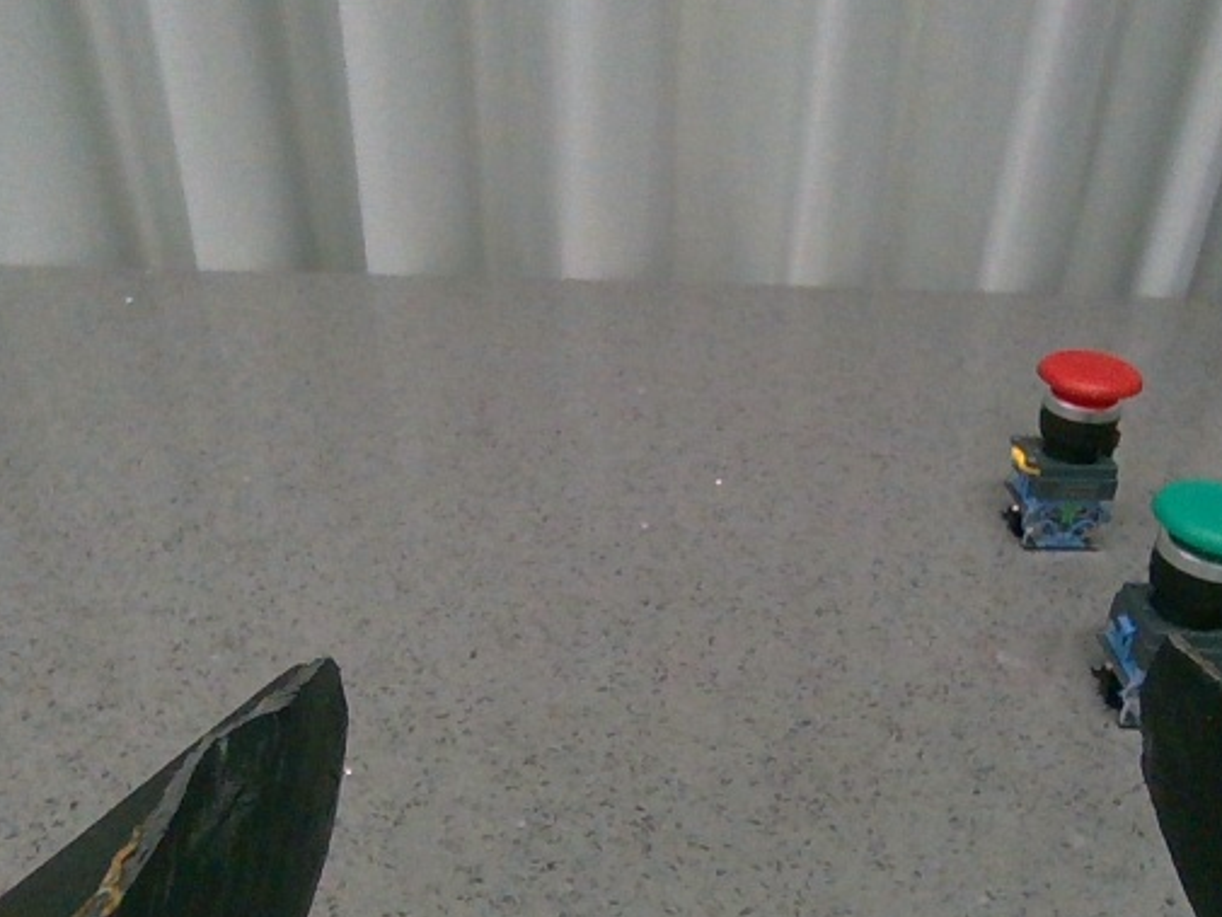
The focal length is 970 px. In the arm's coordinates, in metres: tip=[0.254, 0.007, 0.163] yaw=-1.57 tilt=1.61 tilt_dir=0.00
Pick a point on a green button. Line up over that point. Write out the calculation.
Green button: at (1201, 586)
Spot straight below the gripper: below the image
Error right in the image ≈ 0.160 m
Error up in the image ≈ 0.154 m
Image right, in the arm's axes = (cos(yaw), sin(yaw)) = (cos(-1.57), sin(-1.57)) = (0.001, -1.000)
Image up, in the arm's axes = (-sin(yaw), cos(yaw)) = (1.000, 0.001)
Move = error right × image right + error up × image up = 0.160 × (0.001, -1.000) + 0.154 × (1.000, 0.001) = (0.154, -0.160) m
Goal = tip + move = (0.254, 0.007) + (0.154, -0.160) = (0.408, -0.153) m
Length of the move = √(0.154² + (-0.160)²) = 0.222 m
Already lined up (within 0.02 m)? 0.222 ≥ 0.02, so no
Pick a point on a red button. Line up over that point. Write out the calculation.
Red button: at (1075, 448)
Spot straight below the gripper: below the image
Error right in the image ≈ 0.166 m
Error up in the image ≈ 0.256 m
Image right, in the arm's axes = (cos(yaw), sin(yaw)) = (cos(-1.57), sin(-1.57)) = (0.001, -1.000)
Image up, in the arm's axes = (-sin(yaw), cos(yaw)) = (1.000, 0.001)
Move = error right × image right + error up × image up = 0.166 × (0.001, -1.000) + 0.256 × (1.000, 0.001) = (0.256, -0.166) m
Goal = tip + move = (0.254, 0.007) + (0.256, -0.166) = (0.510, -0.159) m
Length of the move = √(0.256² + (-0.166)²) = 0.305 m
Already lined up (within 0.02 m)? 0.305 ≥ 0.02, so no
